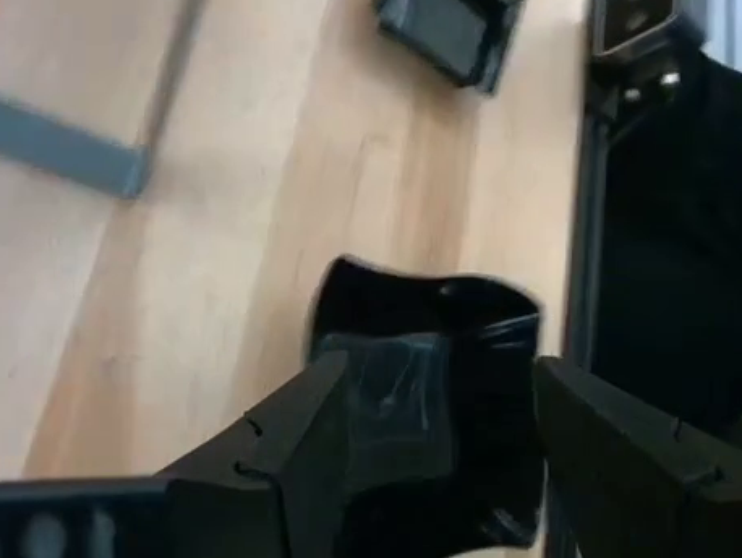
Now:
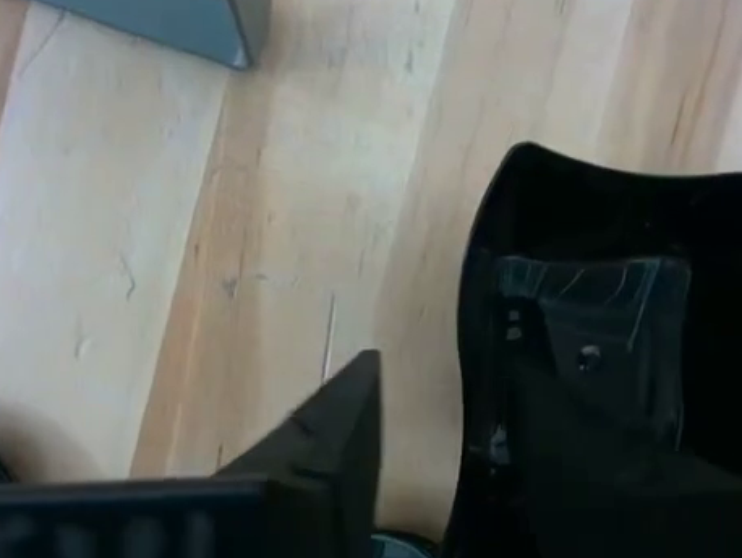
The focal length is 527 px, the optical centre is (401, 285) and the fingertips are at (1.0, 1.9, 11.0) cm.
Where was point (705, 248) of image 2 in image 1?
[452, 324]
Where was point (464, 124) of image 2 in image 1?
[295, 240]
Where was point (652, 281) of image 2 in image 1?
[423, 349]
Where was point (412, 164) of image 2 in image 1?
[258, 268]
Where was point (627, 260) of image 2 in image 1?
[407, 334]
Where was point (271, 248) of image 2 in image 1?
[145, 334]
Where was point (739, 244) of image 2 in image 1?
[470, 320]
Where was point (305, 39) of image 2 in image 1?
[178, 179]
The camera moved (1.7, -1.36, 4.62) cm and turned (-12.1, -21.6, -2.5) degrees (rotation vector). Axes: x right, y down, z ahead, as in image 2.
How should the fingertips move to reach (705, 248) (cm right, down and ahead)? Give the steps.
In image 1: (452, 324)
Lens distortion: small
With the camera's turn undone = (452, 324) rotated by (12.1, 21.6, 2.5) degrees = (673, 216)
Disparity in x = 673 - 705 = -32 px
Pixels from centre = 673 - 401 = 272 px
Depth = (focal length × move right - pixels from centre × move ahead) / disparity = (527 × 1.7 - 272 × 4.62) / (-32) = (895.9 - 1256.64) / (-32) = -360.74 / (-32) = 11.3 cm
Right of the camera = (x - centre x) × depth / focal length = (705 - 401) × 11.3 / 527 = 6.5 cm
Down from the camera = (y - centre y) × depth / focal length = (248 - 285) × 11.3 / 527 = -0.8 cm
Offset = (right, down, depth) - fingertips = (6.5, -0.8, 11.3) - (1.0, 1.9, 11.0) = (5.5, -2.7, 0.3) cm
Between the fingers? no
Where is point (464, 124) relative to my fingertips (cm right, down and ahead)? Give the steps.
In image 1: (295, 240)
Lens distortion: small
With the camera's turn undone = (295, 240) rotated by (12.1, 21.6, 2.5) degrees = (501, 123)
Disparity in x = 501 - 464 = 37 px
Pixels from centre = 501 - 401 = 100 px
Depth = (focal length × move right - pixels from centre × move ahead) / disparity = (527 × 1.7 - 100 × 4.62) / 37 = (895.9 - 462) / 37 = 433.9 / 37 = 11.7 cm
Right of the camera = (x - centre x) × depth / focal length = (464 - 401) × 11.7 / 527 = 1.4 cm
Down from the camera = (y - centre y) × depth / focal length = (124 - 285) × 11.7 / 527 = -3.6 cm
Offset = (right, down, depth) - fingertips = (1.4, -3.6, 11.7) - (1.0, 1.9, 11.0) = (0.4, -5.5, 0.7) cm
Between the fingers? no
